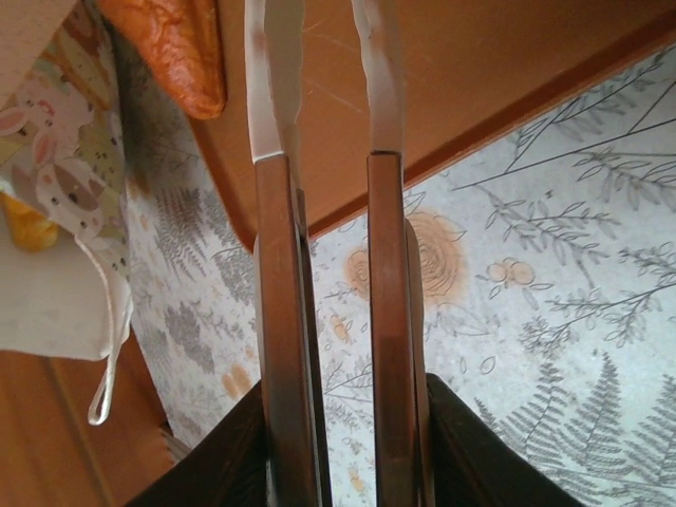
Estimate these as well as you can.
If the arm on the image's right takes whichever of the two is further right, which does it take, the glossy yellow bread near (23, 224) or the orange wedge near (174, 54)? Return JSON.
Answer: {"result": "the orange wedge"}
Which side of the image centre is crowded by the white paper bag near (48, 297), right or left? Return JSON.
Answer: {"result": "left"}
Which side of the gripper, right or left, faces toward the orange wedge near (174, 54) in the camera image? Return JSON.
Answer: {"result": "left"}
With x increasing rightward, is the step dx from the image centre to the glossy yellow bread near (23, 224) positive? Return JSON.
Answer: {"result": "no"}
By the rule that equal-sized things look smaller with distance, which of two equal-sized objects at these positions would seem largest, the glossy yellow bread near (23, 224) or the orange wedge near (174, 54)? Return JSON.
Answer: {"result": "the orange wedge"}
